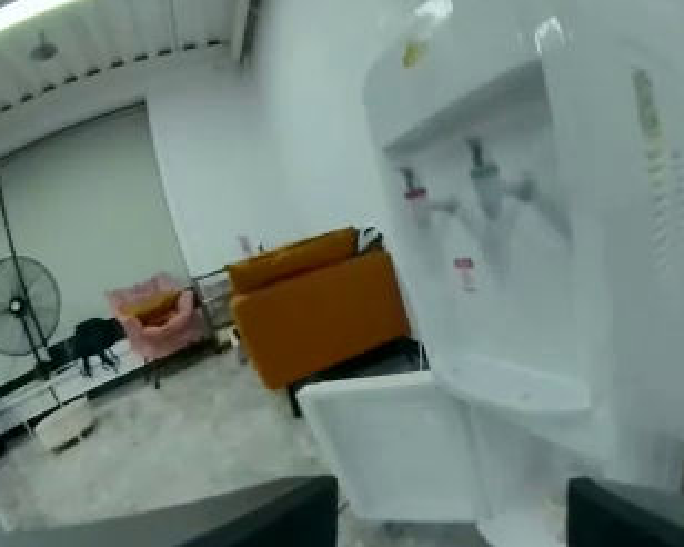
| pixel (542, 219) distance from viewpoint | 25 centimeters |
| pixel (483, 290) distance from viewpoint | 36 centimeters |
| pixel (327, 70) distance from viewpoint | 158 centimeters |
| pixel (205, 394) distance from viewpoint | 208 centimeters |
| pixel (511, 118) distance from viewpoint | 25 centimeters |
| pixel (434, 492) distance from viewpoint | 58 centimeters |
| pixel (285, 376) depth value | 135 centimeters |
